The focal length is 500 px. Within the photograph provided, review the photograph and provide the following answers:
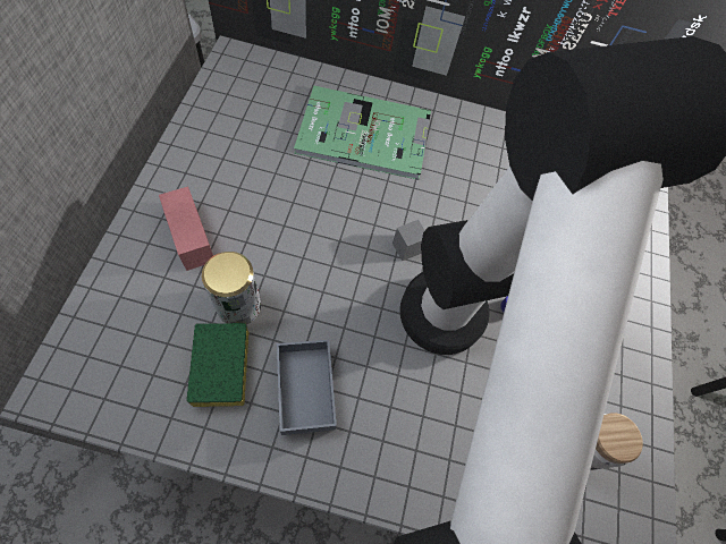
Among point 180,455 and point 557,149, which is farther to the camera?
point 180,455

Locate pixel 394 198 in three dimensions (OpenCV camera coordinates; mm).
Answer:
(54, -128, 867)

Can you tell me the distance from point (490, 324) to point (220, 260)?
16.55 inches

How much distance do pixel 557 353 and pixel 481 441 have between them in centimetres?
8.0

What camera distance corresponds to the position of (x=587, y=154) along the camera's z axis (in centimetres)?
29.9

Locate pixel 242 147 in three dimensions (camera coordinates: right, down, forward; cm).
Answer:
(-21.5, -22.1, 88.3)

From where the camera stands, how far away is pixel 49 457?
124.2cm

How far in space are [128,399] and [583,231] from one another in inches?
24.52

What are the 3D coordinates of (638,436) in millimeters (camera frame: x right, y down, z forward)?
(317, 190, 571)

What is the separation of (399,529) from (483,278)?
0.35 metres

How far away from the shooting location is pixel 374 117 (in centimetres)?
92.3

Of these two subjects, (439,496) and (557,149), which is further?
(439,496)

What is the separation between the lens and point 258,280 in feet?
2.54

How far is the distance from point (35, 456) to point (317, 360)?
3.174 feet

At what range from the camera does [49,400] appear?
67.1cm

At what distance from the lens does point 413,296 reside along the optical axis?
0.75 meters

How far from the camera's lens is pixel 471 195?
0.89 metres

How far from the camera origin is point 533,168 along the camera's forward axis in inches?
14.06

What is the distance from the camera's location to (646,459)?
28.08 inches

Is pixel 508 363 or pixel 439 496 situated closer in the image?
pixel 508 363

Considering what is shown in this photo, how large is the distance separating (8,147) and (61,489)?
94.1 centimetres
